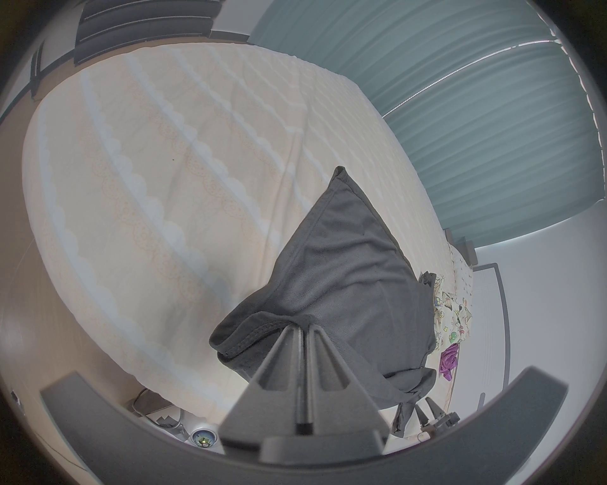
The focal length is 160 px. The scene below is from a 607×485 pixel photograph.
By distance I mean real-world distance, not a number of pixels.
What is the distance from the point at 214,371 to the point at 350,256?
20.9 cm

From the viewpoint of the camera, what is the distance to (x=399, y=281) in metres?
0.314

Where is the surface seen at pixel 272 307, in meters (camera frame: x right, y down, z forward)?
(-0.026, 0.059, 0.141)

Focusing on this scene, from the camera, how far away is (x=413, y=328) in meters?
0.322

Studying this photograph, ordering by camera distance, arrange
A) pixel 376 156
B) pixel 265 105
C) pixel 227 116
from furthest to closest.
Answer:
1. pixel 376 156
2. pixel 265 105
3. pixel 227 116

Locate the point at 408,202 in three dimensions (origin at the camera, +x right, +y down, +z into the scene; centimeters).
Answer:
(40.7, -15.0, 55.2)

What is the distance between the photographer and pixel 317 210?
0.219 m

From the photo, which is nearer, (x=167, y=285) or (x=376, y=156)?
(x=167, y=285)

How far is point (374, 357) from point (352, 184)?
29.4 cm

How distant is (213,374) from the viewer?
0.102 meters

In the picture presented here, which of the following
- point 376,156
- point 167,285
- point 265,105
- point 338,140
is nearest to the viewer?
point 167,285

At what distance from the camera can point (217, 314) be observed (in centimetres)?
12.0

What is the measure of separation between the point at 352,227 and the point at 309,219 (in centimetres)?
8.3

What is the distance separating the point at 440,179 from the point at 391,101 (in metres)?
0.821

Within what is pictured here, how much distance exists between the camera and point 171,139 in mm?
121

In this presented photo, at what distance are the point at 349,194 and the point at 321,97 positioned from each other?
33.5 centimetres

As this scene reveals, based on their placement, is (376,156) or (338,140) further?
(376,156)

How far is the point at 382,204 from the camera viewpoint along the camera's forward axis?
0.365m

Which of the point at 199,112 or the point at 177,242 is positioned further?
the point at 199,112

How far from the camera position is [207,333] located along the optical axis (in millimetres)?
110

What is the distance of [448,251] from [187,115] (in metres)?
1.631

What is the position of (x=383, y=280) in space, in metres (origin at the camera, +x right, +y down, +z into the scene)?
(0.147, 0.070, 0.276)

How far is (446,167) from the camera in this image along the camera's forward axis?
1.091 meters
